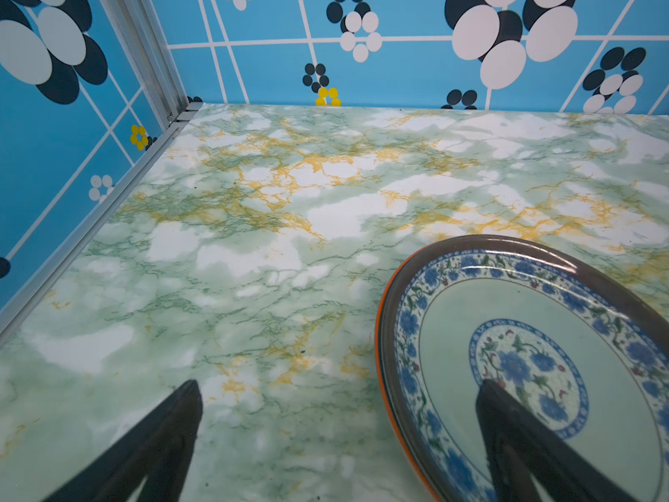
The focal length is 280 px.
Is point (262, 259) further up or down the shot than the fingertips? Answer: up
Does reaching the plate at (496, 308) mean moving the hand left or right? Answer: right
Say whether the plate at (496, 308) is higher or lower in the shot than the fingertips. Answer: higher
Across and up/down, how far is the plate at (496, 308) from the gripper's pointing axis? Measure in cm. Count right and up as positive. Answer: [9.5, -2.2]
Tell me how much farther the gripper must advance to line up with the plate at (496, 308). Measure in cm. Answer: 6.6
